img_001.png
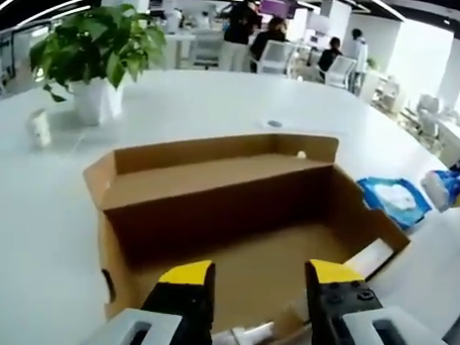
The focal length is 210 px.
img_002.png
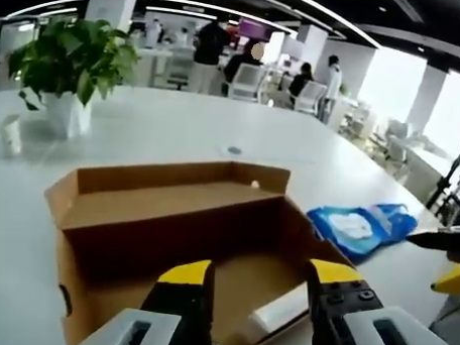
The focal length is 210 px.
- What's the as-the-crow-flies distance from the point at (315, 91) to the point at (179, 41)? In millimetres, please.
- ~4066 mm
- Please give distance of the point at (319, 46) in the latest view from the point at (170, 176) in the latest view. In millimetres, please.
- ~6655 mm
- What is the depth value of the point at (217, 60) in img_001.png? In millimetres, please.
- ~2832 mm
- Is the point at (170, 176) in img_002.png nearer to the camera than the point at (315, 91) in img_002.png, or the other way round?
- the point at (170, 176) in img_002.png
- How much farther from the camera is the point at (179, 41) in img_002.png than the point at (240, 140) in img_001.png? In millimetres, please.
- 4547 mm
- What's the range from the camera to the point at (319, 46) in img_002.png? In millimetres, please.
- ~5162 mm
